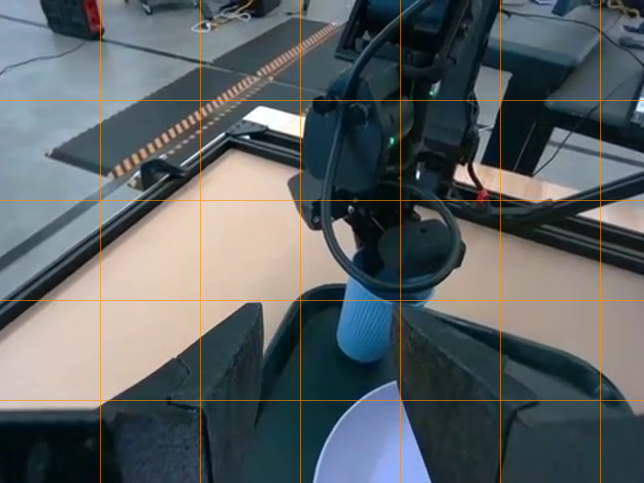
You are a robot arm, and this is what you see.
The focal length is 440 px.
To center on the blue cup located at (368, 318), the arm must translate right.
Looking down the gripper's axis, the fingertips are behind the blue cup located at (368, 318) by 30.6 cm.
